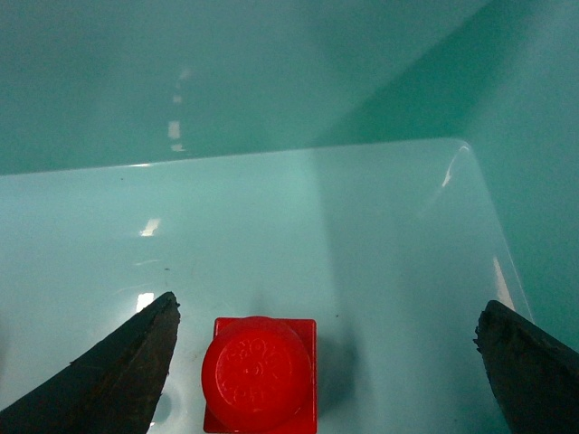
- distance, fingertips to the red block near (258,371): 3 centimetres
